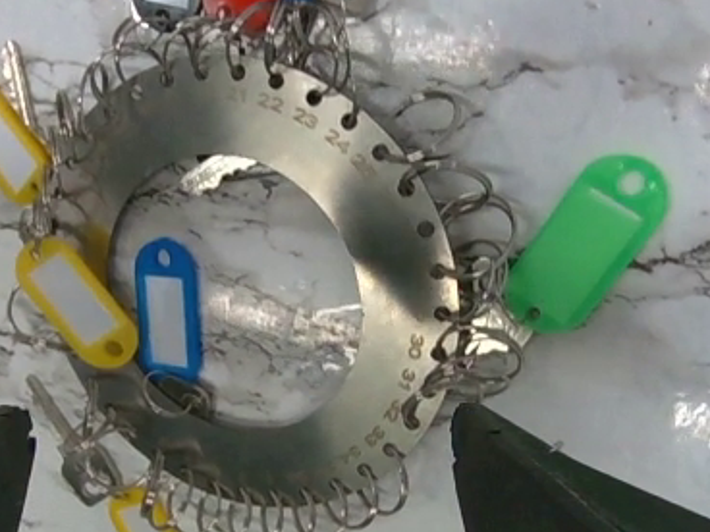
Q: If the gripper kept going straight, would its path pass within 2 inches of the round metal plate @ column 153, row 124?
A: Yes
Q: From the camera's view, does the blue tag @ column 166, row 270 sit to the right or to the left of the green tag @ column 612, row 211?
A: Left
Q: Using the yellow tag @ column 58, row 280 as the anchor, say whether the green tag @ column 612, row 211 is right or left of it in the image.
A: Right
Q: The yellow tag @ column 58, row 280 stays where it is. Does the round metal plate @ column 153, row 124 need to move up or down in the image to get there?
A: Down
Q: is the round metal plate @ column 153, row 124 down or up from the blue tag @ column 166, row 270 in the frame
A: Up
